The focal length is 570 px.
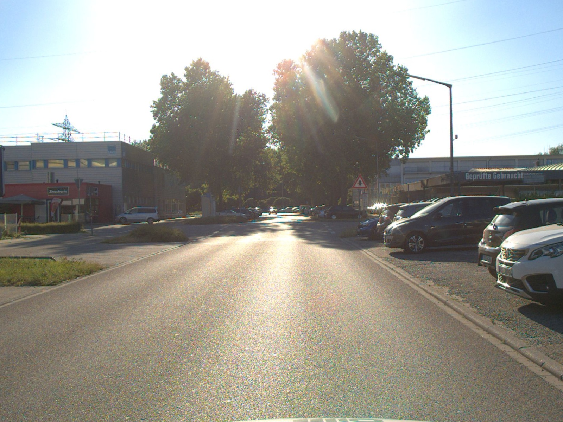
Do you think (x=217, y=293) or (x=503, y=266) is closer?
(x=503, y=266)

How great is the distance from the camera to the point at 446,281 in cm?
1144

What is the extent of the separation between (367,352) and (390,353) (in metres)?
0.26

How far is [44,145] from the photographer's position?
64.6 metres

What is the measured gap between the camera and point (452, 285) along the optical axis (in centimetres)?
1082

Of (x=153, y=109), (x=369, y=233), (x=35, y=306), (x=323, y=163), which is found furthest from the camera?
(x=153, y=109)

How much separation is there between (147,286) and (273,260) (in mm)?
5224

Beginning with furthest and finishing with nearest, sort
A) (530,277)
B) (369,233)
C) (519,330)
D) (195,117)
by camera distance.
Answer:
(195,117)
(369,233)
(530,277)
(519,330)

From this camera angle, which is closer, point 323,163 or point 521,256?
point 521,256

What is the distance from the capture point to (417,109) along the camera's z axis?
66.6 metres

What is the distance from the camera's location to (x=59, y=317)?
351 inches

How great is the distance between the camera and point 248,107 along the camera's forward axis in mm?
71831

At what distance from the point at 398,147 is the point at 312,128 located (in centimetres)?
1252

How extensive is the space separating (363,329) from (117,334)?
3.16m

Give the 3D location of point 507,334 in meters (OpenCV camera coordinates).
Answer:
(2.75, 1.44, 6.80)

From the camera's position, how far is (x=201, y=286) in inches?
458

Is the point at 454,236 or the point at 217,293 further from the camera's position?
the point at 454,236

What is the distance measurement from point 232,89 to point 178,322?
65.0 meters

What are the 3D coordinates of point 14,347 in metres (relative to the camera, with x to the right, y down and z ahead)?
(-3.20, 1.56, 6.98)

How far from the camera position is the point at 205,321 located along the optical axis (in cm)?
795

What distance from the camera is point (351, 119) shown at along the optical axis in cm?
6203

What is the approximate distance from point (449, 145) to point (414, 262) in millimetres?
20999

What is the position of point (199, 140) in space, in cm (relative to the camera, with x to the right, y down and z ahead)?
(-970, -794, 6759)
